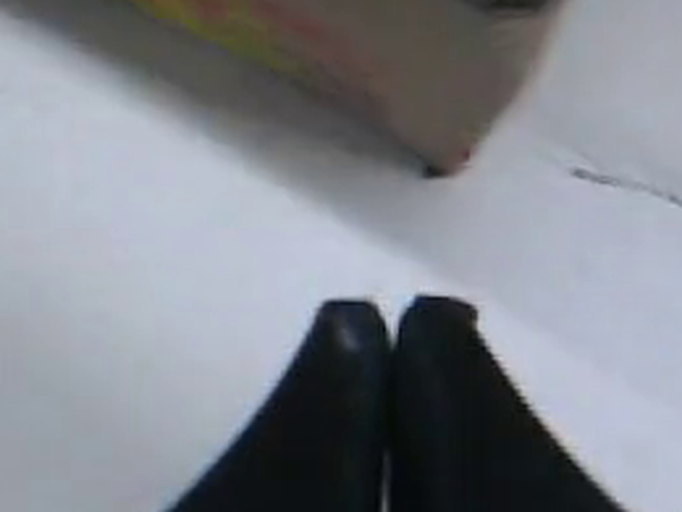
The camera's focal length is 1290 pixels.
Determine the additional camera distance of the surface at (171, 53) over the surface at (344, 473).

28.6 centimetres

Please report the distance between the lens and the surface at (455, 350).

10.6 centimetres

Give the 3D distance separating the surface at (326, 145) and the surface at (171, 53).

5.3 centimetres

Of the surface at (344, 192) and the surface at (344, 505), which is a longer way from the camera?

the surface at (344, 192)

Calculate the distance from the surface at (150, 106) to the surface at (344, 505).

29.9 centimetres

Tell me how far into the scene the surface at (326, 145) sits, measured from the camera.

36.9 centimetres

